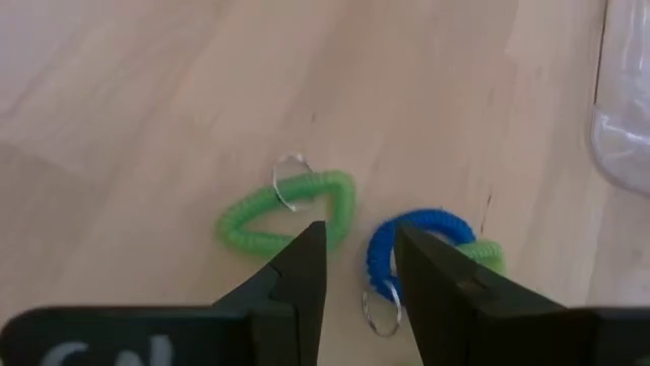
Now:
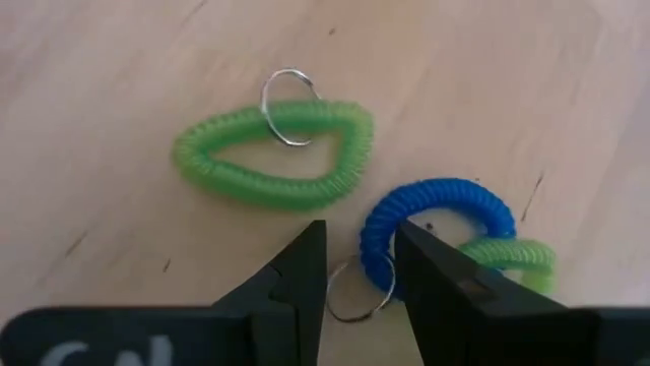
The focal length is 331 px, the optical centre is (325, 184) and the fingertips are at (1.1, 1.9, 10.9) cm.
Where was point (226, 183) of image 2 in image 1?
[258, 248]
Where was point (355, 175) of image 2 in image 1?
[349, 221]
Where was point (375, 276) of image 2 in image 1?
[383, 291]
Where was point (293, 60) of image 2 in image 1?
[289, 147]
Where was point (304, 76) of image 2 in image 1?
[300, 158]
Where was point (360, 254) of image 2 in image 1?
[368, 279]
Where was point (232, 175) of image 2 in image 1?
[261, 241]
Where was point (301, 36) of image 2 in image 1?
[292, 127]
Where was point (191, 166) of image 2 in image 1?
[230, 239]
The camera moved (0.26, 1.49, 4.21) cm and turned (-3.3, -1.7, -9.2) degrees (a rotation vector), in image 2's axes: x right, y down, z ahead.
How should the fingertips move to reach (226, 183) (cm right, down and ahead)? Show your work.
In image 1: (258, 248)
Lens distortion: small
Without the rotation = (258, 248) rotated by (3.3, 1.7, 9.2) degrees = (261, 218)
Disparity in x = 261 − 226 = 35 px
Pixels from centre = 261 − 325 = -64 px
Depth = (focal length × move right − pixels from centre × move ahead) / disparity = (331 × 0.26 − (-64) × 4.21) / 35 = (86.06 − (-269.44)) / 35 = 355.5 / 35 = 10.2 cm
Right of the camera = (x − centre x) × depth / focal length = (226 − 325) × 10.2 / 331 = -3.1 cm
Down from the camera = (y − centre y) × depth / focal length = (183 − 184) × 10.2 / 331 = 0.0 cm
From the fingertips = (right, down, depth) − fingertips = (-3.1, 0.0, 10.2) − (1.1, 1.9, 10.9) = (-4.2, -1.9, -0.7) cm
Between the fingers? no
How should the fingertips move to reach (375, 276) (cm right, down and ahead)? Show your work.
In image 1: (383, 291)
Lens distortion: small
Without the rotation = (383, 291) rotated by (3.3, 1.7, 9.2) degrees = (376, 279)
Disparity in y = 279 − 276 = 3 px, too small to triangulate
Depth ≈ 10.8 cm
Right of the camera = (x − centre x) × depth / focal length = (375 − 325) × 10.8 / 331 = 1.6 cm
Down from the camera = (y − centre y) × depth / focal length = (276 − 184) × 10.8 / 331 = 3.0 cm
From the fingertips = (right, down, depth) − fingertips = (1.6, 3.0, 10.8) − (1.1, 1.9, 10.9) = (0.5, 1.1, -0.1) cm
Between the fingers? maybe
